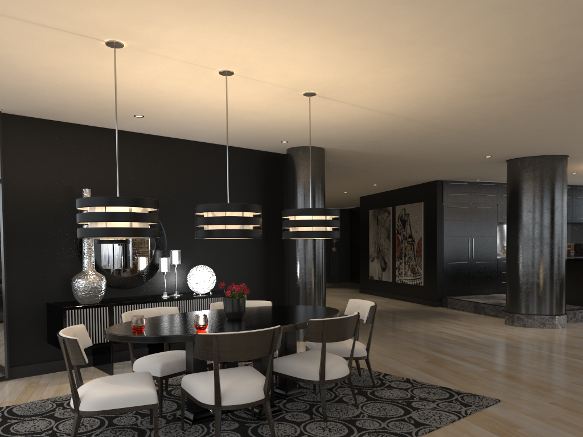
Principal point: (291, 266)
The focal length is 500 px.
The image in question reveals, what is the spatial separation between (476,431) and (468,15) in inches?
110

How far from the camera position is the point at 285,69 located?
394 cm

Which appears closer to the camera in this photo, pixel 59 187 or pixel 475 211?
pixel 59 187

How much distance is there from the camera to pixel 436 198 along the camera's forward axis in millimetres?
10772

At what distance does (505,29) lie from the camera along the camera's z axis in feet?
10.7

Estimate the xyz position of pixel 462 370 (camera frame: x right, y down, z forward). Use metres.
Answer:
(1.83, 1.11, 5.40)

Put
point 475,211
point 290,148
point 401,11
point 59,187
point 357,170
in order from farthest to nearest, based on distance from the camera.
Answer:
1. point 475,211
2. point 357,170
3. point 290,148
4. point 59,187
5. point 401,11

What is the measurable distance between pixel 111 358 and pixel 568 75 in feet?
16.5

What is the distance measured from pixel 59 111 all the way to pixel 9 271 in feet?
5.62

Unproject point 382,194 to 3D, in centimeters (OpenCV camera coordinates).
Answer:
(236, -186, 1299)

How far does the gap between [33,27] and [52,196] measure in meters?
2.58

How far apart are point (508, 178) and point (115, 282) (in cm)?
635

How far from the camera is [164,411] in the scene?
4084 mm

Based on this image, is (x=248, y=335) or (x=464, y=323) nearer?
(x=248, y=335)

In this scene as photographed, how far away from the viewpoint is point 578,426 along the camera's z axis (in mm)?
3704

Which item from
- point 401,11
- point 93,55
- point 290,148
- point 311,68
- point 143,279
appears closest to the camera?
point 401,11

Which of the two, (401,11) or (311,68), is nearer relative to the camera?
(401,11)

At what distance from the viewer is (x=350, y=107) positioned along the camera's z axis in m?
5.04

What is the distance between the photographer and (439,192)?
10764 millimetres

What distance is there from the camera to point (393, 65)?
3873 millimetres

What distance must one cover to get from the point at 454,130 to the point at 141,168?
382 centimetres

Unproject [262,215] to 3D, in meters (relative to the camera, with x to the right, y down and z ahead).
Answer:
(-0.42, -0.74, 7.29)

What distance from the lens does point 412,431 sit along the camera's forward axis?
141 inches
